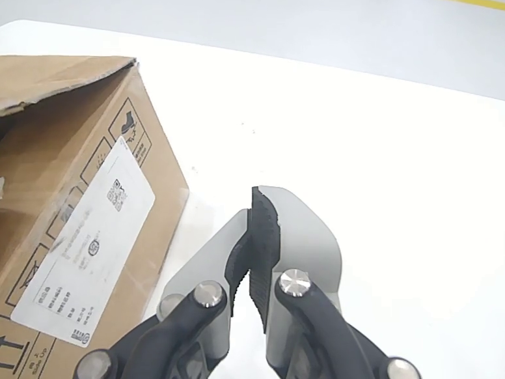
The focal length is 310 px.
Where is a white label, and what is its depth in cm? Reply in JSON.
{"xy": [85, 245], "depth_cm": 18.9}
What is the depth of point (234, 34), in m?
1.583
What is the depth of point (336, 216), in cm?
32.4
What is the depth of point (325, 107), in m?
0.406
